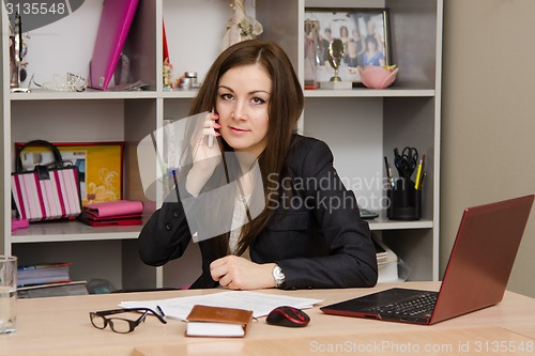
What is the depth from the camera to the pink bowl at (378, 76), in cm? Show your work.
Opposite edges: (358, 71), (398, 71)
Actual size parallel to the image plane ≈ 15.1 cm
Apparent size = 398 - 358 = 40 px
Focal length ≈ 850 px
Depth = focal length × actual size / apparent size = 850 × 15.1 / 40 = 320.9 cm
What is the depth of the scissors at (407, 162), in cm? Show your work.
Opposite edges: (406, 146), (406, 178)
Actual size parallel to the image plane ≈ 12.4 cm
Apparent size = 178 - 146 = 32 px
Depth = focal length × actual size / apparent size = 850 × 12.4 / 32 = 329.4 cm
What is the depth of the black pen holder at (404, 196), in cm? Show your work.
Opposite edges: (404, 177), (404, 220)
Actual size parallel to the image plane ≈ 16.4 cm
Apparent size = 220 - 177 = 43 px
Depth = focal length × actual size / apparent size = 850 × 16.4 / 43 = 324.2 cm
